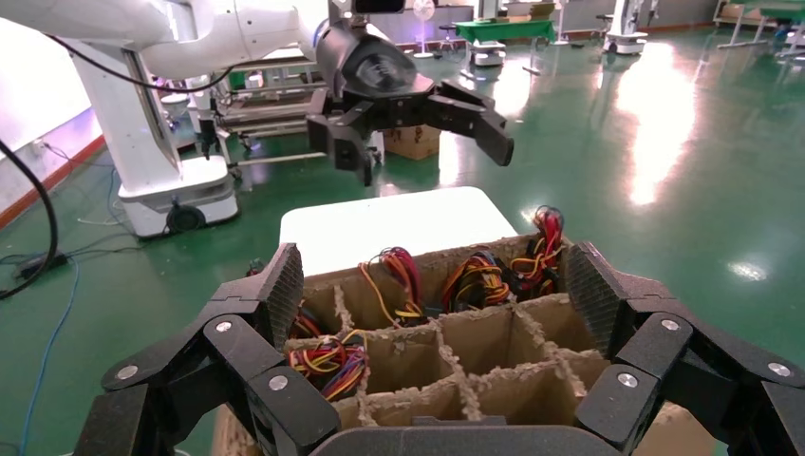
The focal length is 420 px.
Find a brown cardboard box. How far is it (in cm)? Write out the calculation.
Pixel: (412, 142)
Endpoints: (384, 142), (439, 142)
Size in the image = 439 - 384 = 55 px
Real size ~ 39.9 cm
Depth = focal length * real size / size in the image = 420 * 39.9 / 55 = 304.7 cm
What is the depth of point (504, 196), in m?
2.555
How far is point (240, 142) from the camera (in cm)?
348.9
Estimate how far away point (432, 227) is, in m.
1.030
